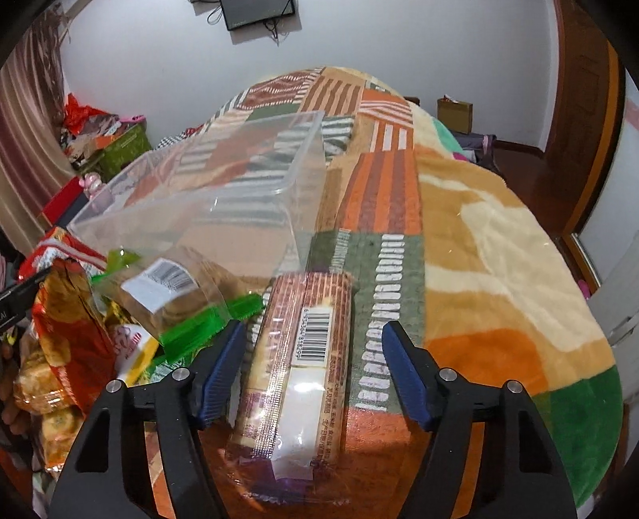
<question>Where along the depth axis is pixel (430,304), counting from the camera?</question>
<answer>0.129 metres</answer>
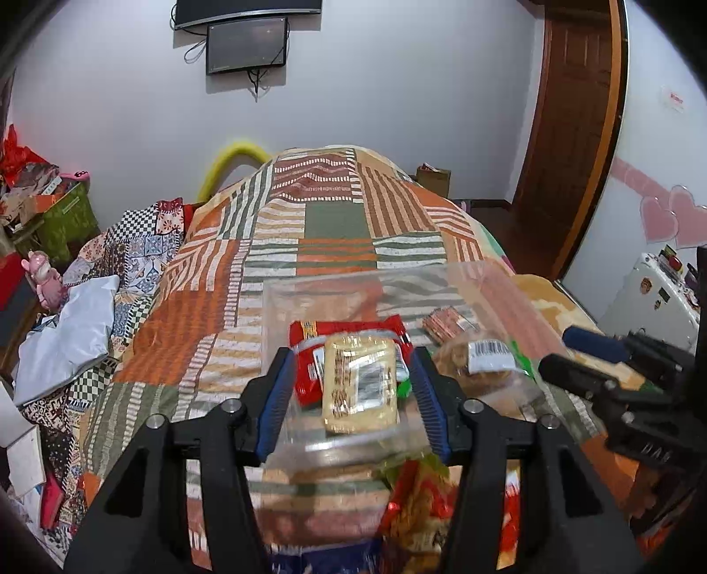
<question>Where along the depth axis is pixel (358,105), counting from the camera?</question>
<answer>1.283 metres</answer>
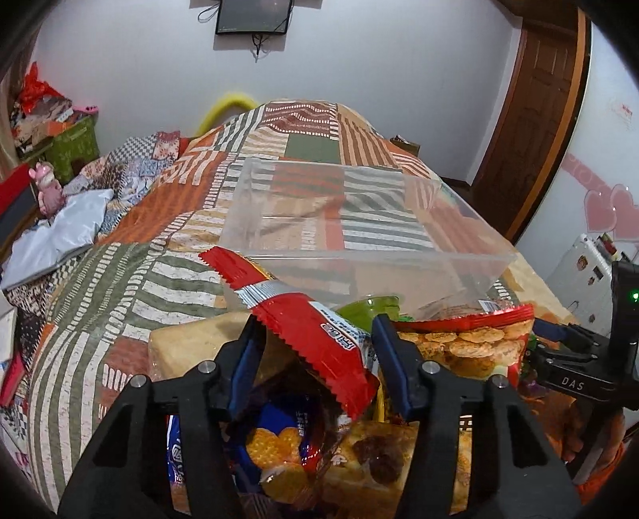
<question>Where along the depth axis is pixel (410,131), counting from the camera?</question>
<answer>1.605 metres</answer>
